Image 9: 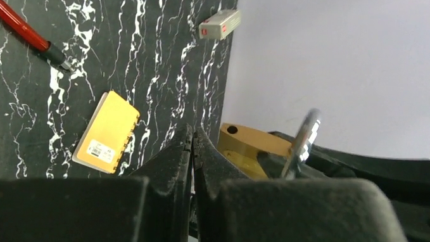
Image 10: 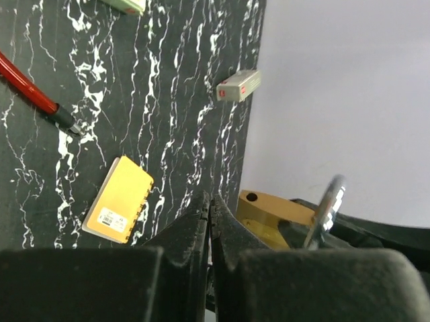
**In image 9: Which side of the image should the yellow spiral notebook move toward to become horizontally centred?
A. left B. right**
B. right

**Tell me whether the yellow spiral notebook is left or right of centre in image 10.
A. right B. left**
B. left

